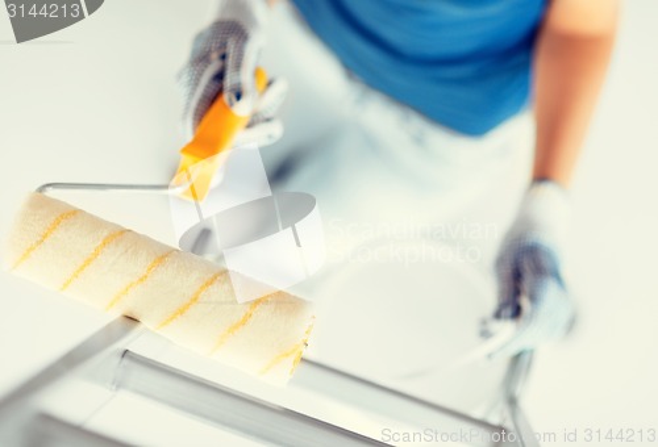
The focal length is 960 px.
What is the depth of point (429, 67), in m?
1.130
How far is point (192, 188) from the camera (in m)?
0.833
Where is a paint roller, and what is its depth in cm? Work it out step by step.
Pixel: (158, 287)
Edges: (13, 226), (303, 350)
Size in the image = sqrt((303 - 13)**2 + (350 - 226)**2) = 315 px
Actual size ~ 22.8 cm
Depth = focal length * actual size / size in the image = 960 * 22.8 / 315 = 69.5 cm
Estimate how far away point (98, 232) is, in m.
0.700
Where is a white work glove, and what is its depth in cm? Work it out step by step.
Pixel: (533, 272)
Edges: (524, 350), (545, 182)
Size in the image = sqrt((545 - 524)**2 + (350 - 182)**2) = 169 px
Actual size ~ 18.2 cm
Depth = focal length * actual size / size in the image = 960 * 18.2 / 169 = 103.4 cm
